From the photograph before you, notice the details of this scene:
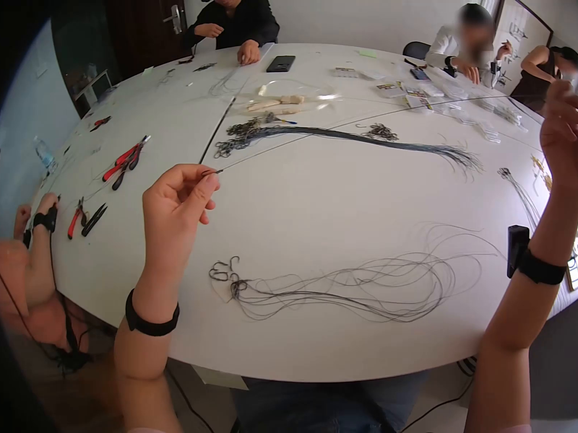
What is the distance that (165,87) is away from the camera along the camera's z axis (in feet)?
2.29

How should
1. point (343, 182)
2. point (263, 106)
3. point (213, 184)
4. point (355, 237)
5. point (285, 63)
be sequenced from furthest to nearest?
1. point (285, 63)
2. point (263, 106)
3. point (343, 182)
4. point (355, 237)
5. point (213, 184)

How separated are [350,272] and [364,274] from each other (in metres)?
0.02

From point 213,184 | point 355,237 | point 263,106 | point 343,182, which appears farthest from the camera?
point 263,106

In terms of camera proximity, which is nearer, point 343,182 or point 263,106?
point 343,182

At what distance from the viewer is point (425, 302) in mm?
241

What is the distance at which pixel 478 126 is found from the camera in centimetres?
45.4

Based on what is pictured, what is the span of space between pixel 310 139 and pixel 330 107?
0.15 metres

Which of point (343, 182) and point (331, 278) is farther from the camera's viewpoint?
point (343, 182)

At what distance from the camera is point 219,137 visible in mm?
446

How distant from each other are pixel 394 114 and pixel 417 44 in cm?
126.7

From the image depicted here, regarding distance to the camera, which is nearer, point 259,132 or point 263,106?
point 259,132

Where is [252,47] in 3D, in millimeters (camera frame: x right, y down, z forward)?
(-162, -612, 631)

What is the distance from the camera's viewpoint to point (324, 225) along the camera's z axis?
30.1 centimetres

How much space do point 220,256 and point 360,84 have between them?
599 mm

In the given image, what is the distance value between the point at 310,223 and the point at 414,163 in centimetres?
24.4

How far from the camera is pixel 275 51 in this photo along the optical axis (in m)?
0.77

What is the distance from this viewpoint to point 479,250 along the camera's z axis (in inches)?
10.45

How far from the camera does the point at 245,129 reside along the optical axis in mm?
445

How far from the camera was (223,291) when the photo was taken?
0.899 feet

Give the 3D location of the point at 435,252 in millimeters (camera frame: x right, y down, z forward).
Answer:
(215, 55, 275)

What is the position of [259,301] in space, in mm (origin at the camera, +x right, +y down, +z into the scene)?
(-40, 106, 265)

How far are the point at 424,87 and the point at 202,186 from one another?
2.361 ft
